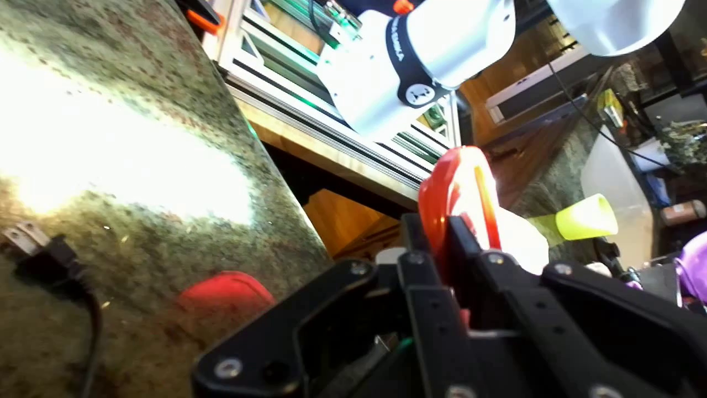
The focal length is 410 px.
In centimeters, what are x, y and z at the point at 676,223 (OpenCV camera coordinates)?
(110.4, 8.0, 140.2)

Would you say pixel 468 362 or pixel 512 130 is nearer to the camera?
pixel 468 362

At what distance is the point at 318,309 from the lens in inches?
4.00

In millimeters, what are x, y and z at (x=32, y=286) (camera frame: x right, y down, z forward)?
(-182, 48, 228)

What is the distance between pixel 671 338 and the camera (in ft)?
0.308

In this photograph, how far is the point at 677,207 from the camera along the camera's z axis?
140.5 centimetres

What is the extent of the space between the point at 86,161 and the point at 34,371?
0.129m

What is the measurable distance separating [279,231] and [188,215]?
0.258 feet

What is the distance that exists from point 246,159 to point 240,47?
0.213m

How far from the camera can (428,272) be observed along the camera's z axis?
0.121 meters

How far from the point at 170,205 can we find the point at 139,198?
0.070ft

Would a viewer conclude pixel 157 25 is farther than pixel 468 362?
Yes

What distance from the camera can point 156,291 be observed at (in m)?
0.270

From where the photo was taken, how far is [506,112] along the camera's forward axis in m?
2.787

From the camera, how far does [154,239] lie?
0.281 m

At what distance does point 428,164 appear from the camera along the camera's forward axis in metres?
0.700

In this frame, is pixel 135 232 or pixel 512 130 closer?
pixel 135 232
